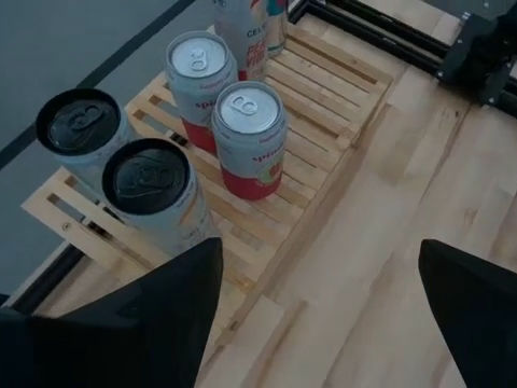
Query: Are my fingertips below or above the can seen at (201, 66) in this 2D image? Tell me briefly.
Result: In the 2D image, the fingertips are below the can seen at (201, 66).
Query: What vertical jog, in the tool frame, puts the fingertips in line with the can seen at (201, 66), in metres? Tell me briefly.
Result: It's 0.059 m up in the gripper's frame.
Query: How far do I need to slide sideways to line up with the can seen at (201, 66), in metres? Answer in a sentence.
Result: The left/right gap between the gripper fingers and the can seen at (201, 66) measures 0.091 m to the left.
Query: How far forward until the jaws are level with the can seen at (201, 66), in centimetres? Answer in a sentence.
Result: Along where the gripper points, the separation between its tips and the can seen at (201, 66) is 22.6 cm.
